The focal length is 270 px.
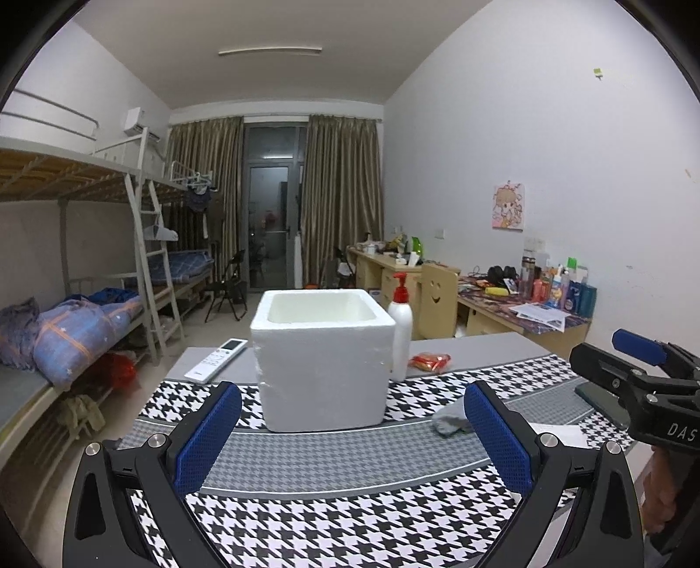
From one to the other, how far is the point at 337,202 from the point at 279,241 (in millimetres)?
1049

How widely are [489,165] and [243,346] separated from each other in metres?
1.937

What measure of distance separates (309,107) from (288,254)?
7.780 feet

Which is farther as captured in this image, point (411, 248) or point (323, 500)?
point (411, 248)

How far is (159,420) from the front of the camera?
31.2 centimetres

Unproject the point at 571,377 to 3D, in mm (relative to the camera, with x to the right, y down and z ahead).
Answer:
(513, 171, 459)

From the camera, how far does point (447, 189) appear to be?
7.106 feet

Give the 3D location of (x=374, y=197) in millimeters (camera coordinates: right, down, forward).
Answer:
(332, -1602, 3818)

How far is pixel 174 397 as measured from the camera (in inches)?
14.75

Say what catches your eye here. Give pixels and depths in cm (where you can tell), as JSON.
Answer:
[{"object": "dark phone", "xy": [599, 400]}, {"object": "remote", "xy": [216, 360], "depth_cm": 48.5}, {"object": "houndstooth cloth", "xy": [350, 524], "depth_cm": 20.6}, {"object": "white foam box", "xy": [323, 354], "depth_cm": 31.5}]

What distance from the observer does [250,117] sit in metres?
3.140

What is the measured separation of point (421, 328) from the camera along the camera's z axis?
1.577m

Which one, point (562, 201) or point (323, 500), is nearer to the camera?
point (323, 500)

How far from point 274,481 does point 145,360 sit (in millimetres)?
2264

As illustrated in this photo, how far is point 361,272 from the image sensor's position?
121.72 inches

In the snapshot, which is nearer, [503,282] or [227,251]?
[503,282]

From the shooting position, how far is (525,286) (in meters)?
1.204

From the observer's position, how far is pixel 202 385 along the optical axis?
42.7cm
